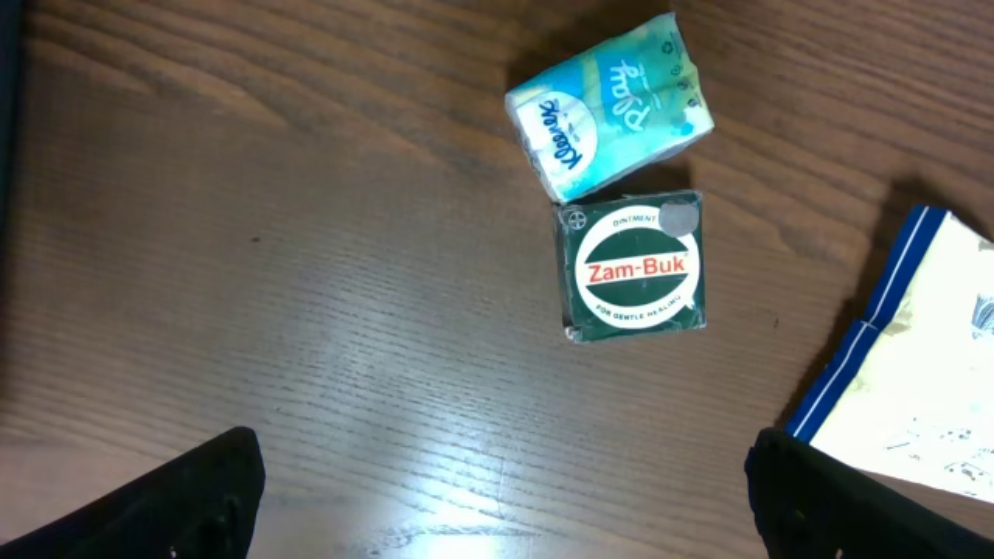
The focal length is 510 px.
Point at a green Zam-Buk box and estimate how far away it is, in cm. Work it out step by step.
Position in the image: (629, 255)
Opposite edges: (560, 275), (702, 258)
Size in pixels = √((702 - 560)² + (275 - 258)²) = 143 px
Physical size ≈ 6.3 cm
Distance from the camera = focal length · physical size / size in pixels = 510 · 6.3 / 143 = 22.5 cm
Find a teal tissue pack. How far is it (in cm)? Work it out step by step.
Position in the image: (609, 114)
Opposite edges: (527, 150), (696, 71)
Size in pixels = √((696 - 527)² + (150 - 71)²) = 187 px
Physical size ≈ 7.6 cm
Distance from the camera = focal length · physical size / size in pixels = 510 · 7.6 / 187 = 20.7 cm
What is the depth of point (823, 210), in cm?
24.6
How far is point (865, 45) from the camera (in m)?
0.232
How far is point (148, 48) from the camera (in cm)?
22.1
